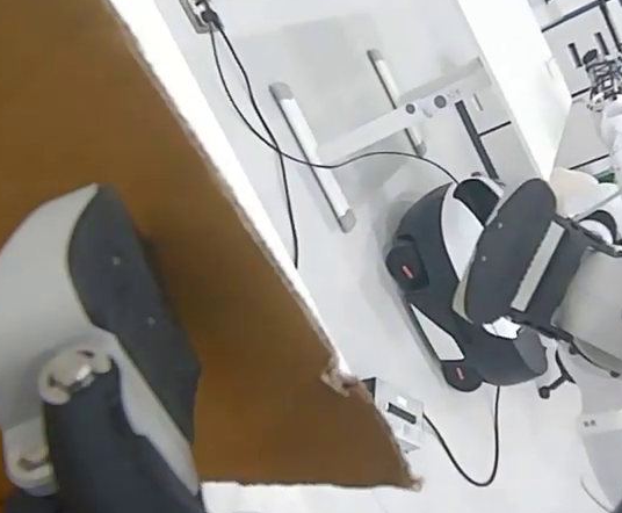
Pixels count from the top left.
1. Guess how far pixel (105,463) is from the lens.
approx. 0.083 metres
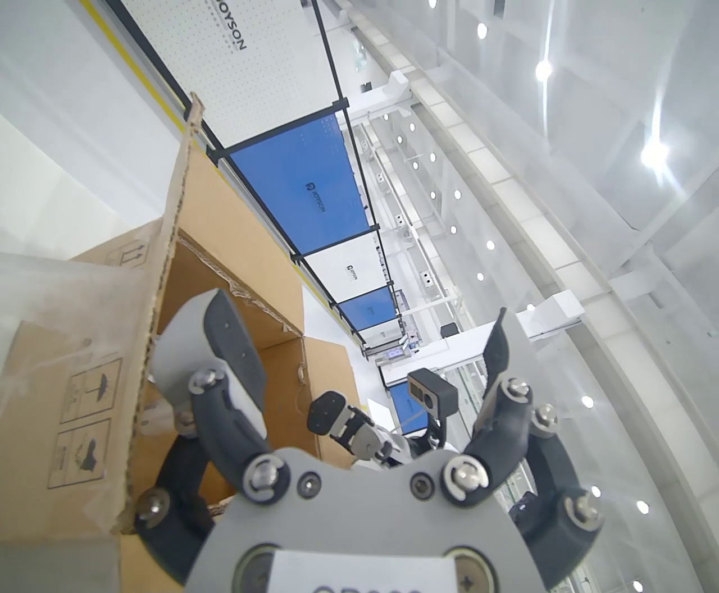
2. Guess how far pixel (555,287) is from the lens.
approx. 7.398 metres
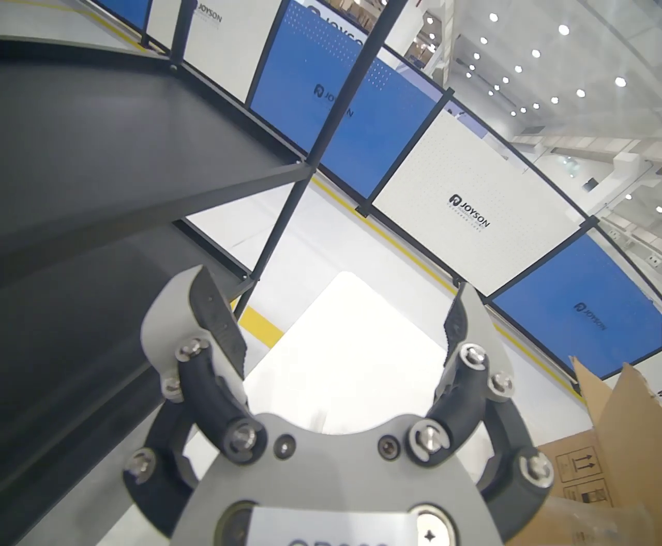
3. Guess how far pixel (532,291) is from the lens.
approx. 2.284 metres
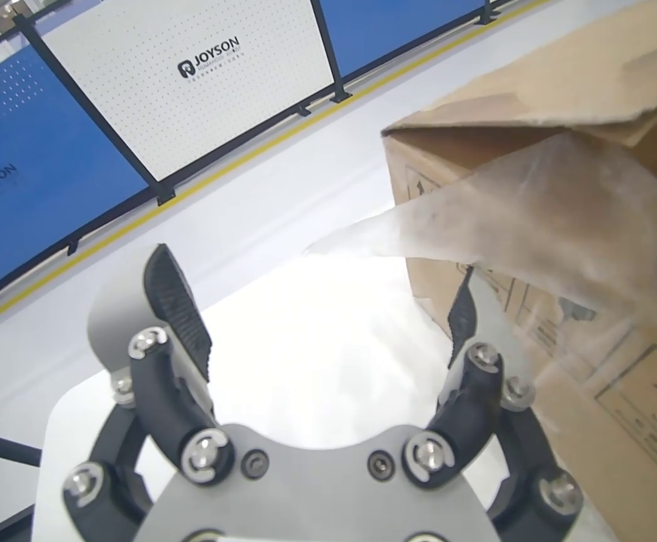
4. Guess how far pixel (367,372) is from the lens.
approx. 0.249 metres
